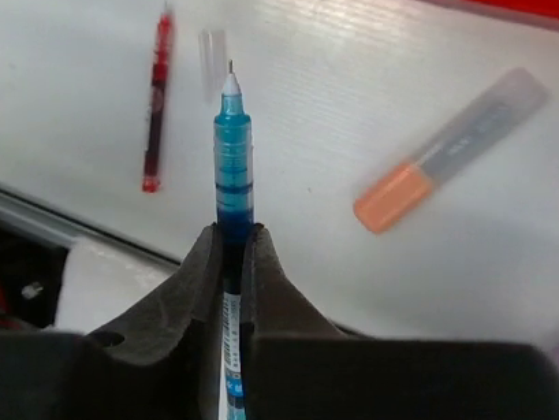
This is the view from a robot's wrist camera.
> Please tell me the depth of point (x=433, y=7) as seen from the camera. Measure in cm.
28.5
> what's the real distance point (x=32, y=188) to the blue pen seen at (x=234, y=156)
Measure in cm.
30.9
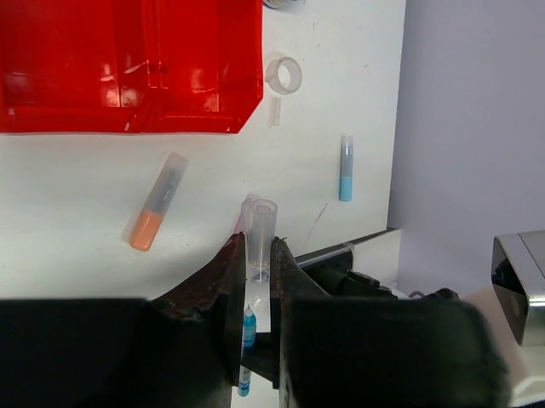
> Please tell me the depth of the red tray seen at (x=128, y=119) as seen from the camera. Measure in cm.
31.5
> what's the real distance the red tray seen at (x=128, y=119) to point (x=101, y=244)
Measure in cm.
14.0
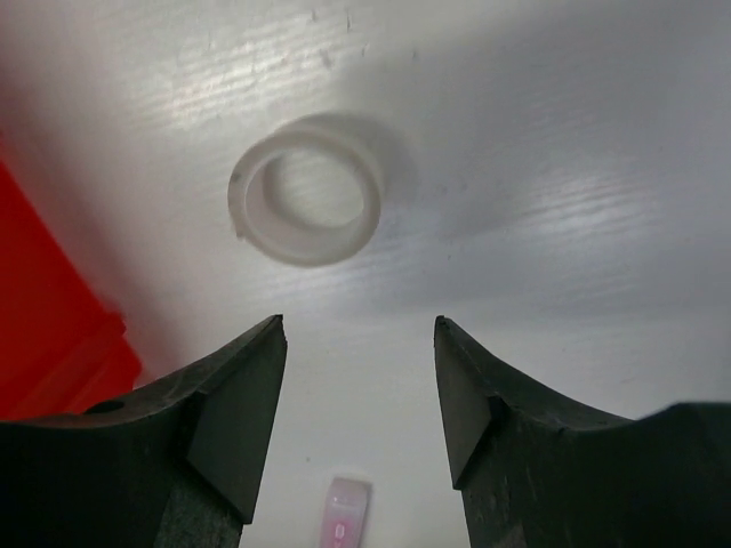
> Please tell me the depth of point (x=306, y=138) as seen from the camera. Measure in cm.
15.1
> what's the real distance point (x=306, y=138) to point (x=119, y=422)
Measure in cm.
11.1
